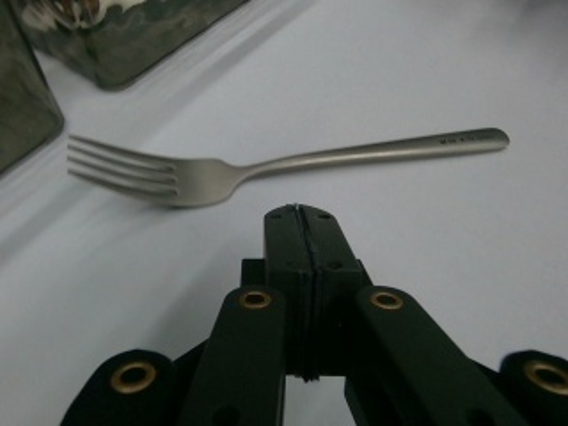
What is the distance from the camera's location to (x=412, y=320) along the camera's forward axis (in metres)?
0.068

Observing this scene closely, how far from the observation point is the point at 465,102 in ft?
0.670

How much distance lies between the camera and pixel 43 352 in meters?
0.118

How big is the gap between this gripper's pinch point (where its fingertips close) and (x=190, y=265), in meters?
0.046

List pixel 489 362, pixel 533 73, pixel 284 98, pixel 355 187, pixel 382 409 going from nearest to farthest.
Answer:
pixel 382 409 < pixel 489 362 < pixel 355 187 < pixel 284 98 < pixel 533 73

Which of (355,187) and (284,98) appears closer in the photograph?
(355,187)

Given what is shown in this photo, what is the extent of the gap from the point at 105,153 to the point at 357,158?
10.2 centimetres

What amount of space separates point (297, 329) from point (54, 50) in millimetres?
181

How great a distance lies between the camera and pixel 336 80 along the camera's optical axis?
20.2 centimetres

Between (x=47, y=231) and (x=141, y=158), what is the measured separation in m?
0.044

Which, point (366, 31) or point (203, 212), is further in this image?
point (366, 31)

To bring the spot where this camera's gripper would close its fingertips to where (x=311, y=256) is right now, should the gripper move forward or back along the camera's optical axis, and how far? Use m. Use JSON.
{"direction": "back", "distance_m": 0.031}

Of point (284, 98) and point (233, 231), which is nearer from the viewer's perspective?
point (233, 231)

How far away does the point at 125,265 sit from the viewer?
0.445ft

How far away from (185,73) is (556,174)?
183 millimetres

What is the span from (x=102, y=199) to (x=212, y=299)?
2.38 inches

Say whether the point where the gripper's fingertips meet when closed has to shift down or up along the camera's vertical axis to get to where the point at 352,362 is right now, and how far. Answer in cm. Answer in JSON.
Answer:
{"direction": "down", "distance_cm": 2.2}

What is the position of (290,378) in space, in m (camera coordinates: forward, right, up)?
(0.112, 0.002, -0.048)

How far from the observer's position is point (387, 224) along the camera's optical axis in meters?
0.158

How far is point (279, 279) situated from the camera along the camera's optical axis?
7.8 centimetres

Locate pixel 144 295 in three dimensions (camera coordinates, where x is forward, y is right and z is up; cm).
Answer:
(13.1, -4.8, -2.9)

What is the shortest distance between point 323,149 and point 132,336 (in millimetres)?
110

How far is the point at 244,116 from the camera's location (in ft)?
0.593

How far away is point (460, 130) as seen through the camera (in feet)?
0.632

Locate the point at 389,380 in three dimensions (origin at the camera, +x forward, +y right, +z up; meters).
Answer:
(0.059, 0.016, -0.025)

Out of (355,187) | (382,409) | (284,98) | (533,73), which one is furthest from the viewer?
(533,73)

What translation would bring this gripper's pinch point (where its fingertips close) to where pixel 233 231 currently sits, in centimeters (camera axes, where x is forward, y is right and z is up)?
(3.4, -2.3, 0.0)
